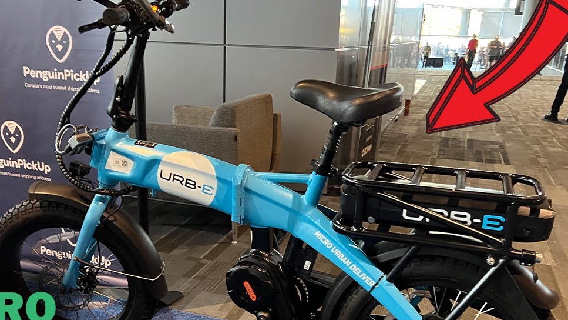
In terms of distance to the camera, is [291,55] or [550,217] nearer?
[550,217]

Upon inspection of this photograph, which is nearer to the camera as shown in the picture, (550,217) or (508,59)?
(550,217)

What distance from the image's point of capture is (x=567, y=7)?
3.45 meters

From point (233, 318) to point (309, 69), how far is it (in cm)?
212

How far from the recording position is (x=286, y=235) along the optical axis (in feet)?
5.90

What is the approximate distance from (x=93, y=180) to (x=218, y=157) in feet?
3.19

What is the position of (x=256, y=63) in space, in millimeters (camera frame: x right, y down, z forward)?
(-206, -713, 3893)

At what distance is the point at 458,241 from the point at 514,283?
0.59ft

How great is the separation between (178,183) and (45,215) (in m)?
0.50

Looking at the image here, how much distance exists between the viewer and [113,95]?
1727 mm

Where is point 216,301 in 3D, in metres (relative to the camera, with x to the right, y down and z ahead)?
(-0.30, 0.62, 2.28)

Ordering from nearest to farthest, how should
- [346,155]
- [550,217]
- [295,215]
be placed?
[550,217] < [295,215] < [346,155]

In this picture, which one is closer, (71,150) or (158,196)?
(71,150)

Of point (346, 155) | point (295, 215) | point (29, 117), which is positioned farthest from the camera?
point (346, 155)

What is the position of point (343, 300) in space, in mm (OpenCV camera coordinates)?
(171, 407, 1532)

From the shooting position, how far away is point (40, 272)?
6.73 feet

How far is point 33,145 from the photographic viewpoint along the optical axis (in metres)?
2.07

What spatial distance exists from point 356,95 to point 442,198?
351 mm

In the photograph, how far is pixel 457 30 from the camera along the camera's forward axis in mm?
5651

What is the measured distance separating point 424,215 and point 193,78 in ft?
9.86

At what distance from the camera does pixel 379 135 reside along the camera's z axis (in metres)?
5.21

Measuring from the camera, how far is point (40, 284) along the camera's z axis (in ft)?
6.64

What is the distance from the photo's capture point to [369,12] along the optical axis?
4.36m
